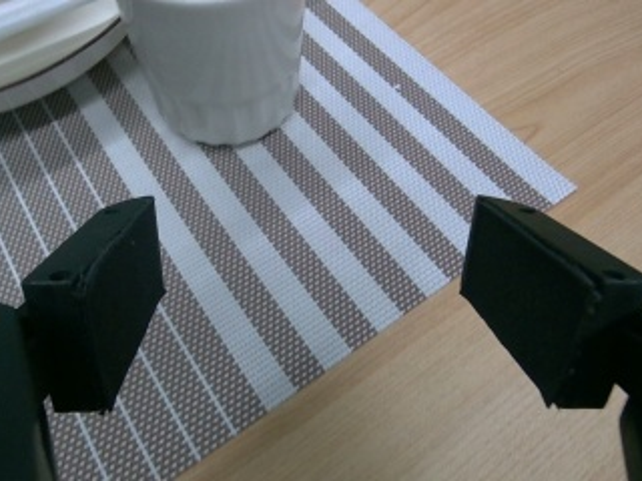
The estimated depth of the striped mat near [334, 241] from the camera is 16.6 cm.
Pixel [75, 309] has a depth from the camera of 6.8 cm.
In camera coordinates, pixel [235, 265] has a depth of 15.8 cm.
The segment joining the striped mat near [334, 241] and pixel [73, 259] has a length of 10.5 cm.
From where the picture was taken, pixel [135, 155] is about 17.7 cm away.
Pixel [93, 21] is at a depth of 18.4 cm.
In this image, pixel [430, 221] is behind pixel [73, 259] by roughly 10.1 cm.
